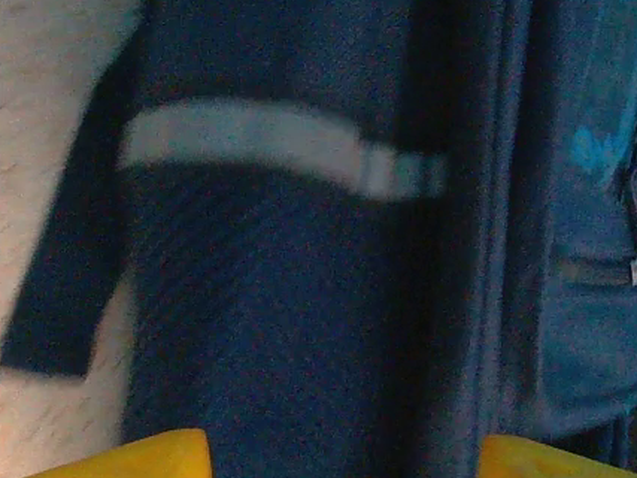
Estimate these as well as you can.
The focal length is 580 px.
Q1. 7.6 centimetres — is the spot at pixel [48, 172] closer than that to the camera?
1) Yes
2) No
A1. 2

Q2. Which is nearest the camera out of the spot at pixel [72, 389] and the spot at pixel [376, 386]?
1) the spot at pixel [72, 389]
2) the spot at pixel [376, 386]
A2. 2

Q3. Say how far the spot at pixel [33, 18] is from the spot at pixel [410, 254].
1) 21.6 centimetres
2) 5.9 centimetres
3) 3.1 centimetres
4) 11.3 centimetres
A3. 4

